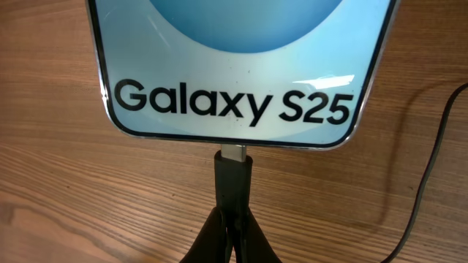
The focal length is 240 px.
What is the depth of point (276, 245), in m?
0.284
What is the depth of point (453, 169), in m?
0.228
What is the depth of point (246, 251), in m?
0.060
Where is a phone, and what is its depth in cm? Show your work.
Position in the image: (246, 72)
Opposite edges: (99, 74), (374, 74)
Apparent size = 374 - 99 = 275 px
Actual size ≈ 6.7 cm
Depth = focal length · actual size / apparent size = 240 · 6.7 / 275 = 5.8 cm
